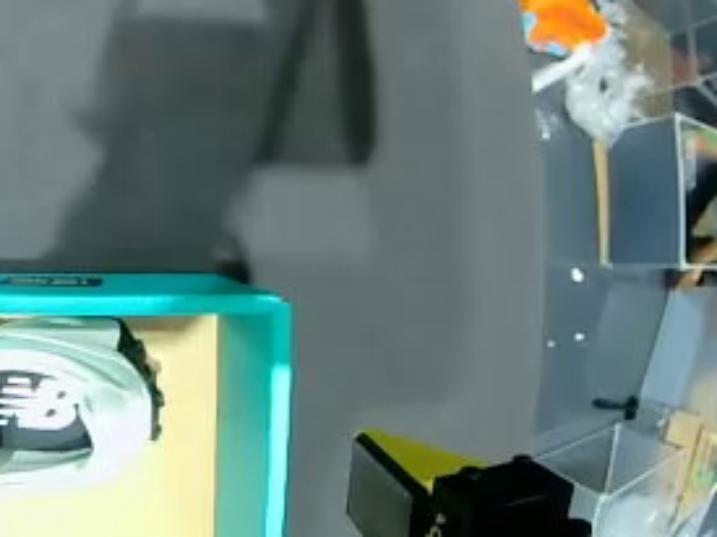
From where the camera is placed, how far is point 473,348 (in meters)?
0.45

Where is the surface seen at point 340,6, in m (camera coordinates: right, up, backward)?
(-0.004, 0.196, -0.388)

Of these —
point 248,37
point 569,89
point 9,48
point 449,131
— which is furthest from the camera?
point 569,89

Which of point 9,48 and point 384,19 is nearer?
point 9,48

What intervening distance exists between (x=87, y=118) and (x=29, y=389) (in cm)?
17.9

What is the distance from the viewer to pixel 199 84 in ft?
1.14

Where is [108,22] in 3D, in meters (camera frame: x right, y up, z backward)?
(-0.161, 0.169, -0.319)

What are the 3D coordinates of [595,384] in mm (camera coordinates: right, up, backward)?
(783, -361, -1631)

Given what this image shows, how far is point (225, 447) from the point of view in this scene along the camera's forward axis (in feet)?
1.10

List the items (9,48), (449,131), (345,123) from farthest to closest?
(449,131) > (345,123) > (9,48)

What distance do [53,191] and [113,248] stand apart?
55 mm

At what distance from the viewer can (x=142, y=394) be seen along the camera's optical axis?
0.26 metres

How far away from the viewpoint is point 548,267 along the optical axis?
1.50 m

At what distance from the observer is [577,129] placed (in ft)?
5.03

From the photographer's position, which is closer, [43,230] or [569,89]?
[43,230]

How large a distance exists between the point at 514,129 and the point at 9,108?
0.40 m

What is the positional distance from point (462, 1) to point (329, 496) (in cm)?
41.5

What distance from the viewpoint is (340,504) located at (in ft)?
1.33

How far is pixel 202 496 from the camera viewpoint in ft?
1.18

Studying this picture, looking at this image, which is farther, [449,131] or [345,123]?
[449,131]

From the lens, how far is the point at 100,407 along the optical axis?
0.793 feet

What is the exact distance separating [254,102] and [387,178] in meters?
0.11

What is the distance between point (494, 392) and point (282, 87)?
300 mm
